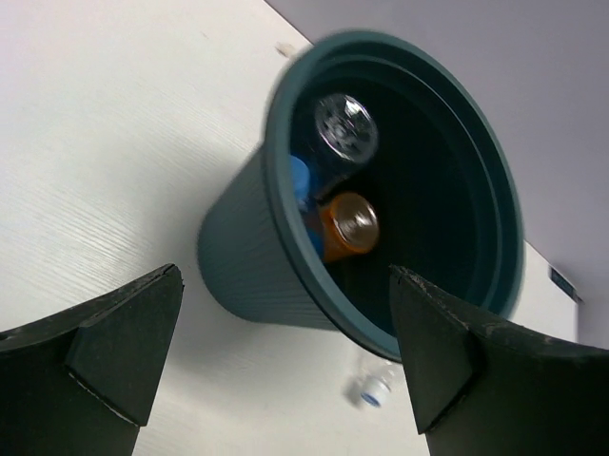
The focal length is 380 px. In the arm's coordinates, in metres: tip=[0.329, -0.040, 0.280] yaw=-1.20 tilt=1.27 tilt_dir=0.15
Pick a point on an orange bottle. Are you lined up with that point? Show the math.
Orange bottle: pixel (347, 224)
Where the gripper would land if lowered straight down: (138, 319)
Error right in the image: about 0.154 m
Error up in the image: about 0.089 m
Image right, in the arm's axes = (cos(yaw), sin(yaw)) = (cos(-1.20), sin(-1.20)) = (0.362, -0.932)
Image up, in the arm's axes = (-sin(yaw), cos(yaw)) = (0.932, 0.362)
Move = error right * image right + error up * image up = 0.154 * (0.362, -0.932) + 0.089 * (0.932, 0.362) = (0.139, -0.111) m
Goal = tip + move = (0.329, -0.040) + (0.139, -0.111) = (0.468, -0.151) m
Distance to move = sqrt(0.139^2 + (-0.111)^2) = 0.178 m
Lined up (within 0.02 m)? 0.178 >= 0.02, so no
